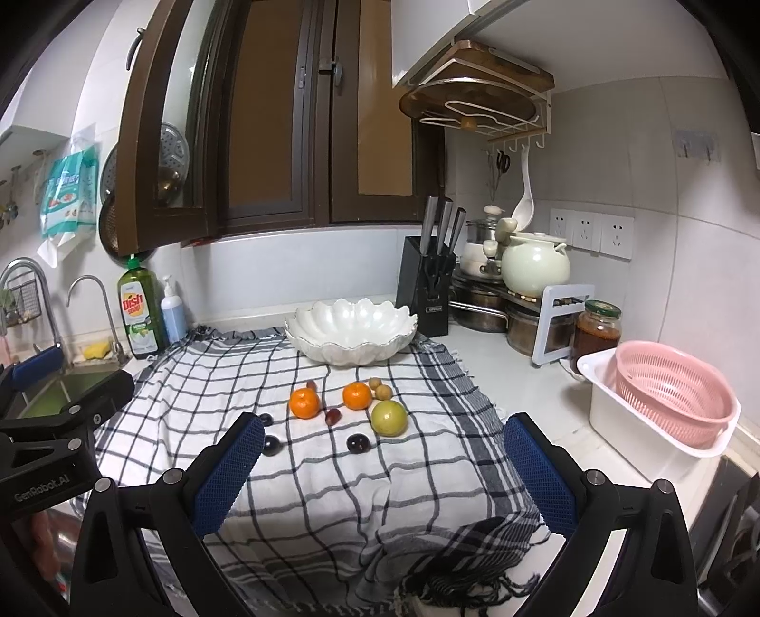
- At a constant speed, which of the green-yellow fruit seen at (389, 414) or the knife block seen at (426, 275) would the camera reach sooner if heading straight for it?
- The green-yellow fruit.
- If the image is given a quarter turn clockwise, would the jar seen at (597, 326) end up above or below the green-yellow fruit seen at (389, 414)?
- Below.
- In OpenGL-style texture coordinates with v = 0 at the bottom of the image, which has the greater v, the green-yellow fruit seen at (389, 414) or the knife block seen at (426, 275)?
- The knife block.
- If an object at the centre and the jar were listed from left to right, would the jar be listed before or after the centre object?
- After.
